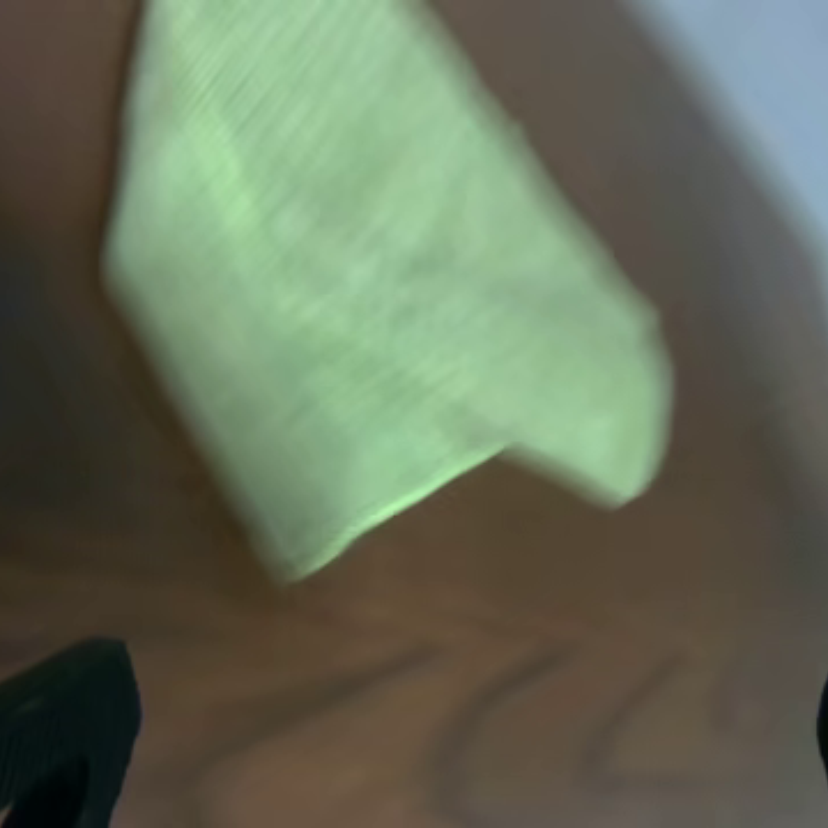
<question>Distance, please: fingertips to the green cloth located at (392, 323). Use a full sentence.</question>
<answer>The gap between the jaw tips and the green cloth located at (392, 323) is about 18.5 cm.</answer>
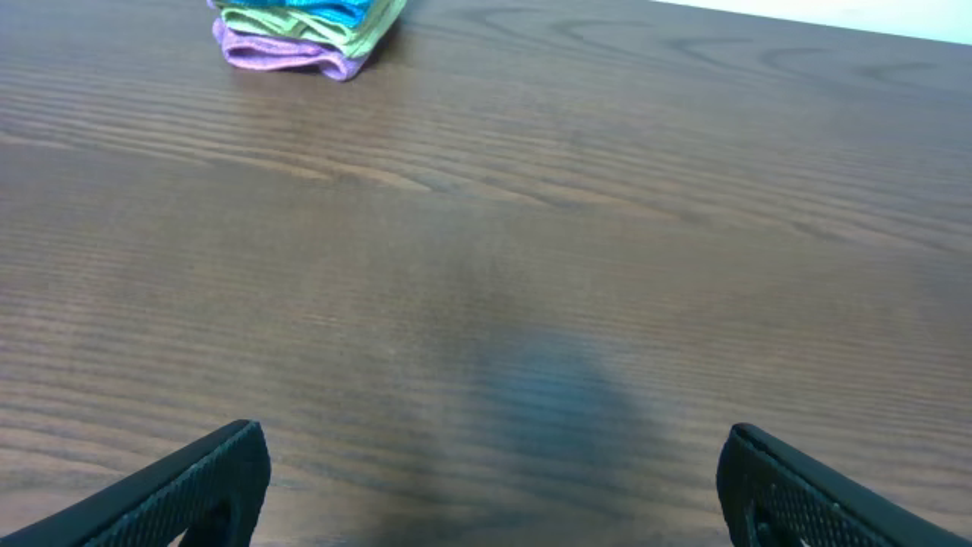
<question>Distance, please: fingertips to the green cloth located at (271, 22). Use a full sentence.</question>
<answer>The gap between the jaw tips and the green cloth located at (271, 22) is about 35.7 cm.</answer>
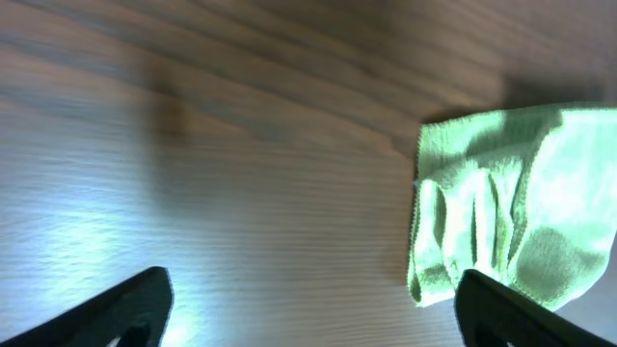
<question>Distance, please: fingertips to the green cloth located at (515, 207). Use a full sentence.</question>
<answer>The gap between the jaw tips and the green cloth located at (515, 207) is about 16.9 cm.</answer>
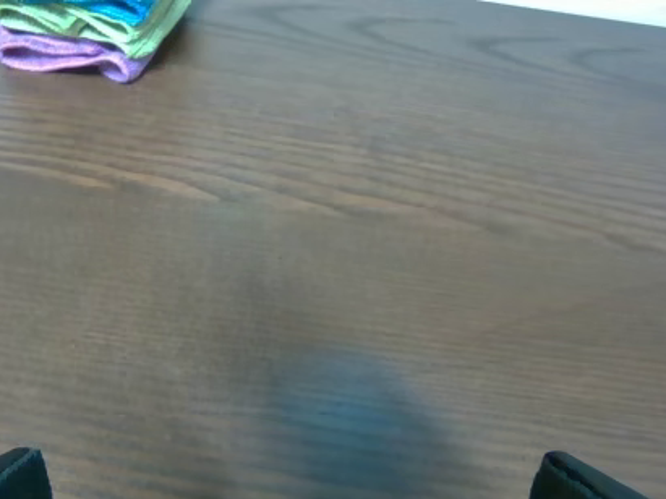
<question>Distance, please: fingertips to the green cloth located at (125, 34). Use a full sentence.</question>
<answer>The gap between the jaw tips and the green cloth located at (125, 34) is about 33.7 cm.</answer>
